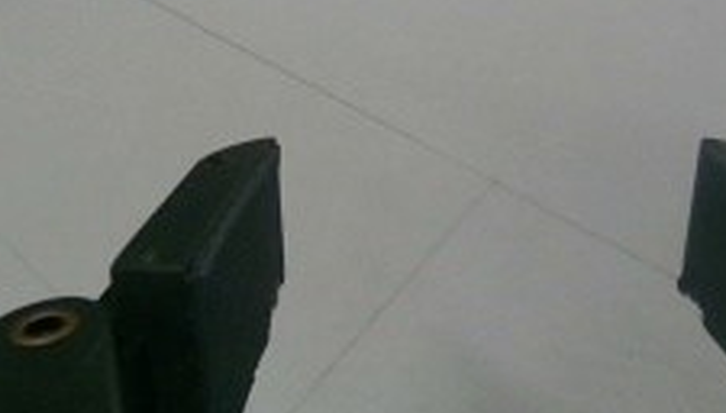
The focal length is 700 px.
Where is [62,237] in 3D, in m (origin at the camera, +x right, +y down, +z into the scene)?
(-0.082, 0.008, 0.203)

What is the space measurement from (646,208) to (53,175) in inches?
6.69

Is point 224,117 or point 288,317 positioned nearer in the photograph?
point 288,317

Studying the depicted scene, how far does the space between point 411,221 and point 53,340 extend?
122 mm

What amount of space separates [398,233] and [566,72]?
7.2 centimetres

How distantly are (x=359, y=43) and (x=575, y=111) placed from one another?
75mm

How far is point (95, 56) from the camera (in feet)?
0.81

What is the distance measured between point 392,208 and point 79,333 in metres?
0.12

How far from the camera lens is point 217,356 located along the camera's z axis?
0.251 ft

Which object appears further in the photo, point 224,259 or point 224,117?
point 224,117

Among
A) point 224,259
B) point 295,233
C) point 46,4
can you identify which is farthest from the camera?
point 46,4

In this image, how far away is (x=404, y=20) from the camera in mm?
229

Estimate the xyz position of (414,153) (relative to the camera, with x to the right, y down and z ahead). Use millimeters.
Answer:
(15, -15, 196)

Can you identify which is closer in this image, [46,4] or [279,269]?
[279,269]

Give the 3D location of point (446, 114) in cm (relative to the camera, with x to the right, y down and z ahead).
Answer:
(2.5, -2.7, 20.2)

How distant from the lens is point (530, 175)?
18.3 cm

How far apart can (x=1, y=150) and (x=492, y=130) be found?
0.502 ft

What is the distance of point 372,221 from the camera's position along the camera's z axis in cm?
18.5

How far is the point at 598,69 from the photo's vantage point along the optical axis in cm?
20.1

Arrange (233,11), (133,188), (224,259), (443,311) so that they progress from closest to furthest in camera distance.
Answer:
(224,259) < (443,311) < (133,188) < (233,11)

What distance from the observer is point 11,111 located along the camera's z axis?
239mm

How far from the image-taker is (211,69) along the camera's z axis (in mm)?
233

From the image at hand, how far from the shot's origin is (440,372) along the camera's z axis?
157 millimetres
